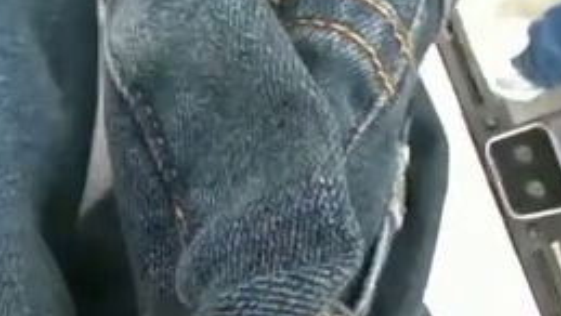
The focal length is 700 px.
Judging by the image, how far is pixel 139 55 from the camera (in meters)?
0.10

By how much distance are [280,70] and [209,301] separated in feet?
0.11

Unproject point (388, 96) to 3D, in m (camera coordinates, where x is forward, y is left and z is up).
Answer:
(0.122, -0.017, 0.010)

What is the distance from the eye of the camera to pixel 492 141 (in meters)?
0.38

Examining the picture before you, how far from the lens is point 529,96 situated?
1.37 meters

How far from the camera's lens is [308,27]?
0.12 m

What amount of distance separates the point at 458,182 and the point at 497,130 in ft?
0.12

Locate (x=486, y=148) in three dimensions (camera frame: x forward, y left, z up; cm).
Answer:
(40.2, -10.6, 0.4)

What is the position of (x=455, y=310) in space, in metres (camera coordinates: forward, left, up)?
(0.378, -0.088, -0.079)

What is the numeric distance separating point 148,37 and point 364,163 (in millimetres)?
40

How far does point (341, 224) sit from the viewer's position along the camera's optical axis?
0.09 metres

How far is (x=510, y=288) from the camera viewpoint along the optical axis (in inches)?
15.39

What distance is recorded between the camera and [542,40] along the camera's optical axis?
1.28m

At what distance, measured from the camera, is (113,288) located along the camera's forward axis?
124 mm

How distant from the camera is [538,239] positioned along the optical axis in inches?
15.45
